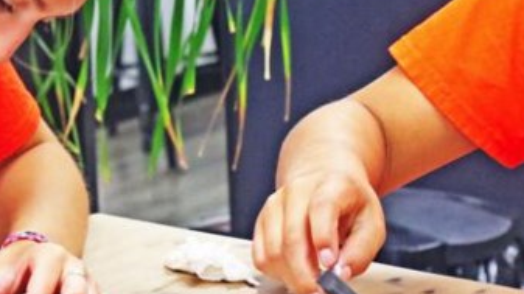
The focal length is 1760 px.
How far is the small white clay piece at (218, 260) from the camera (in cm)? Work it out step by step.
Edges: (163, 261), (260, 275)
Physical size ~ 9.5 cm
Size in the image = sqrt((260 - 163)**2 + (275 - 261)**2) = 98 px
Distance from the camera = focal length * physical size / size in the image = 1760 * 9.5 / 98 = 170.6 cm
